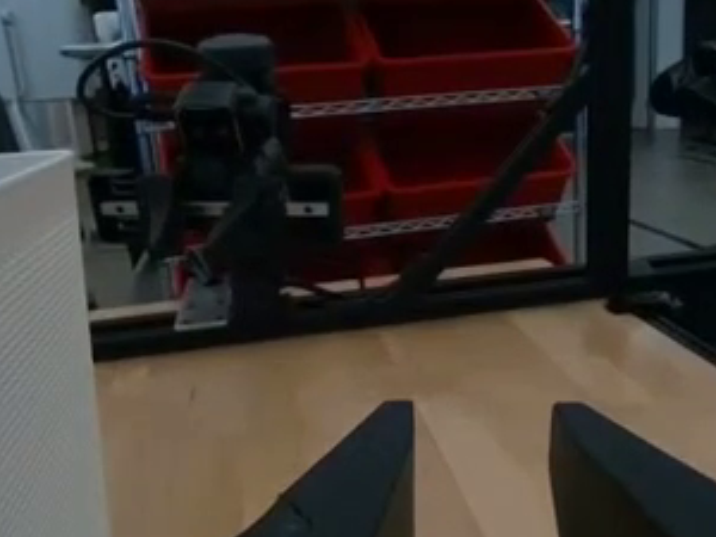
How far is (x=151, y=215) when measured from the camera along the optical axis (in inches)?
21.37

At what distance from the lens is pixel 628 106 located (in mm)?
759

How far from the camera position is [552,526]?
41.4 centimetres

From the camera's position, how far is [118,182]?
22.84 inches

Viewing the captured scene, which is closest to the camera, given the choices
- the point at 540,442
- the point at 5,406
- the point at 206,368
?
the point at 5,406

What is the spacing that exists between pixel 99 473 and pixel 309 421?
0.20 m

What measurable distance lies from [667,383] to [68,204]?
447 mm

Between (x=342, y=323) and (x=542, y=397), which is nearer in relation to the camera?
(x=542, y=397)

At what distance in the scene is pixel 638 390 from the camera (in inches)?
22.53

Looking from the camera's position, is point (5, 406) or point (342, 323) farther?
point (342, 323)

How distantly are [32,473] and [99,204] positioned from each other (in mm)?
318

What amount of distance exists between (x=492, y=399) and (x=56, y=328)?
340mm

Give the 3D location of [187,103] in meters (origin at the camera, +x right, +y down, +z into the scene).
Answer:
(-0.118, -0.115, 0.559)

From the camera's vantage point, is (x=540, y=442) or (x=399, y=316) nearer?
(x=540, y=442)

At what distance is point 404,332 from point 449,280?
117 mm

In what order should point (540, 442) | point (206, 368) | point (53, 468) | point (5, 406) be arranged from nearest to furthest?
point (5, 406) → point (53, 468) → point (540, 442) → point (206, 368)

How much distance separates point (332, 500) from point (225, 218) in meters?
0.47

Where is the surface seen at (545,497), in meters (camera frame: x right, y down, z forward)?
(0.110, 0.135, 0.441)

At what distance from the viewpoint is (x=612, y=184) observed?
0.78 m

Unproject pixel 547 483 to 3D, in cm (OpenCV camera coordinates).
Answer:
(11.6, 13.1, 45.9)

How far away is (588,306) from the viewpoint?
77.3cm

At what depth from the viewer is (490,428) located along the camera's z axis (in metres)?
0.53

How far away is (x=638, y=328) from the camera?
708 mm
